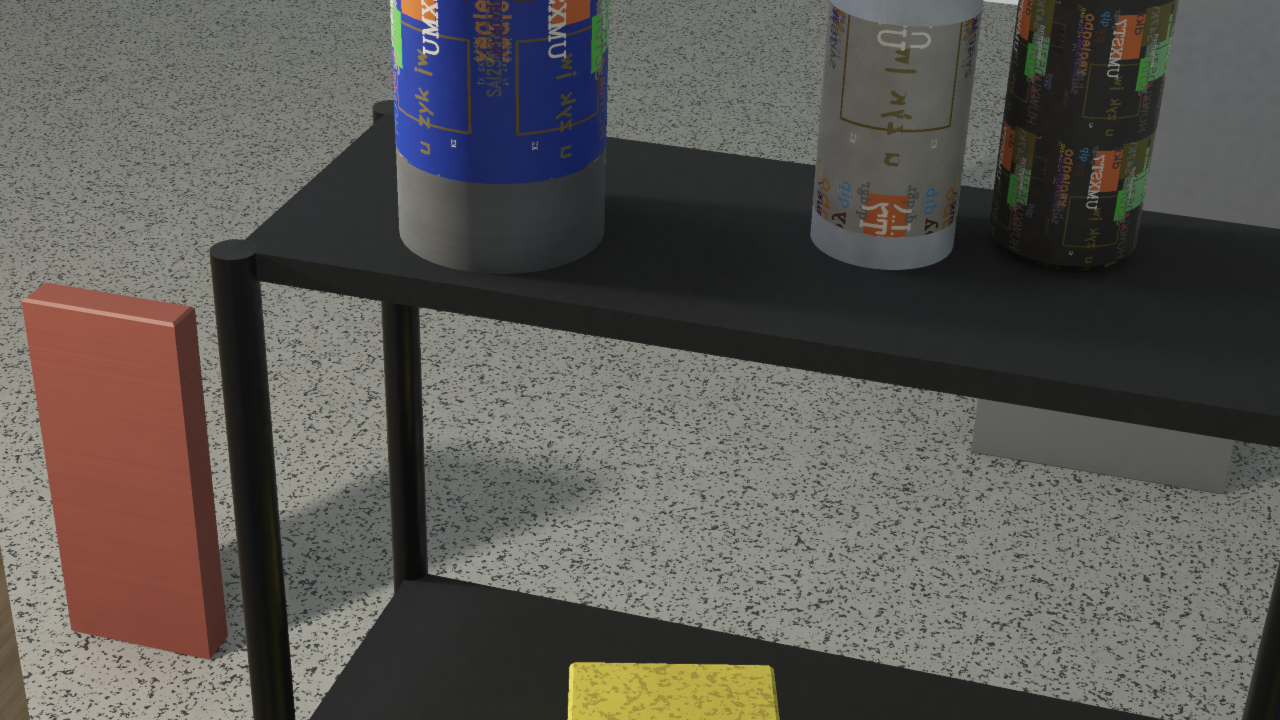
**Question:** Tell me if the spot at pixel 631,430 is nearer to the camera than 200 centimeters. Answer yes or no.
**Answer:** No

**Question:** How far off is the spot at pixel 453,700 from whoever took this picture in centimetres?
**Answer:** Approx. 95.5 centimeters

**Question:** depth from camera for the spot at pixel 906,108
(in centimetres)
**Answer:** Approx. 73.9 centimeters

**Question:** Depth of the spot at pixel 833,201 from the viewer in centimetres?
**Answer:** Approx. 77.2 centimeters

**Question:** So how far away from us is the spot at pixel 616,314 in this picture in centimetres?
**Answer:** Approx. 73.6 centimeters

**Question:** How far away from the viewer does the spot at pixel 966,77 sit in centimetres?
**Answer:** Approx. 74.6 centimeters

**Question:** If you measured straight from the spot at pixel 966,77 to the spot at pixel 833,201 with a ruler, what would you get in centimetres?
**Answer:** Approx. 7.4 centimeters

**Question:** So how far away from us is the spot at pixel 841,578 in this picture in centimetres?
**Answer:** Approx. 284.6 centimeters

